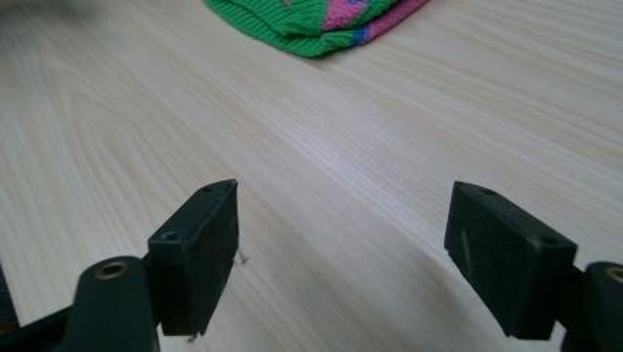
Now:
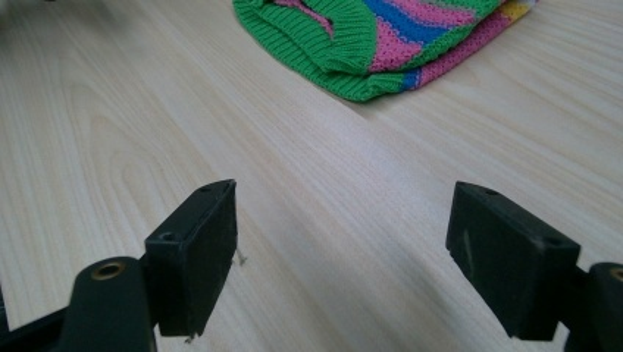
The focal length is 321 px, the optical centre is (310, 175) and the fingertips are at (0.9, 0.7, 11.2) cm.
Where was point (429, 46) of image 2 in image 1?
[372, 2]
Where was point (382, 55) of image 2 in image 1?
[333, 14]
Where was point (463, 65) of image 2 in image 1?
[406, 20]
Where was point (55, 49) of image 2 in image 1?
[33, 43]
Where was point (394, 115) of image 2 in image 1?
[348, 66]
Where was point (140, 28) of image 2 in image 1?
[112, 17]
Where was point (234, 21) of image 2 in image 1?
[202, 4]
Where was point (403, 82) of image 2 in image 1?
[353, 37]
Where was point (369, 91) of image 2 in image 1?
[323, 45]
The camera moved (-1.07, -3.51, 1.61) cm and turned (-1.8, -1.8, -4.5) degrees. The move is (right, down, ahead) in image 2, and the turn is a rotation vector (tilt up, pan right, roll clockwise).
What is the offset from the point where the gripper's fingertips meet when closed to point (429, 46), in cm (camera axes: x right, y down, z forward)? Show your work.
In image 1: (372, 2)
Lens distortion: small
Corrected for the turn = (372, 2) rotated by (1.8, 1.8, 4.5) degrees = (398, -7)
Shift in y = -7 − 46 = -53 px
Pixels from centre = -7 − 175 = -182 px
Depth = (focal length × move down − pixels from centre × move ahead) ÷ shift = (321 × (-3.51) − (-182) × 1.61) ÷ (-53) = (-1126.71 − (-293.02)) ÷ (-53) = -833.69 ÷ (-53) = 15.7 cm
Right of the camera ≈ 5.9 cm
Down from the camera ≈ -6.5 cm
Offset = (right, down, depth) − fingertips = (5.9, -6.5, 15.7) − (0.9, 0.7, 11.2) = (5.0, -7.2, 4.5) cm
Would the fingertips close on that exact spot? no
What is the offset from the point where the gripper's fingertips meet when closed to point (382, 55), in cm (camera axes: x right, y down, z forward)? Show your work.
In image 1: (333, 14)
Lens distortion: small
Corrected for the turn = (333, 14) rotated by (1.8, 1.8, 4.5) degrees = (357, 3)
Shift in y = 3 − 55 = -52 px
Pixels from centre = 3 − 175 = -172 px
Depth = (focal length × move down − pixels from centre × move ahead) ÷ shift = (321 × (-3.51) − (-172) × 1.61) ÷ (-52) = (-1126.71 − (-276.92)) ÷ (-52) = -849.79 ÷ (-52) = 16.3 cm
Right of the camera = (x − centre x) × depth ÷ focal length = (382 − 310) × 16.3 ÷ 321 = 3.7 cm
Down from the camera = (y − centre y) × depth ÷ focal length = (55 − 175) × 16.3 ÷ 321 = -6.1 cm
Offset = (right, down, depth) − fingertips = (3.7, -6.1, 16.3) − (0.9, 0.7, 11.2) = (2.8, -6.8, 5.1) cm
Would the fingertips close on that exact spot? no
